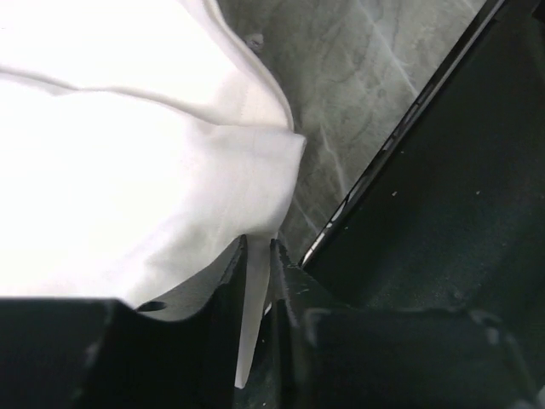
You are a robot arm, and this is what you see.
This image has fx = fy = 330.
> To center the gripper on the white cloth seen at [150, 149], go left or right?
A: left
B: right
A: left
> Approach-axis distance from fingertips to the white cloth seen at [150, 149], please.
A: 31 mm
B: 15 mm
C: 66 mm
D: 138 mm
A: 31 mm
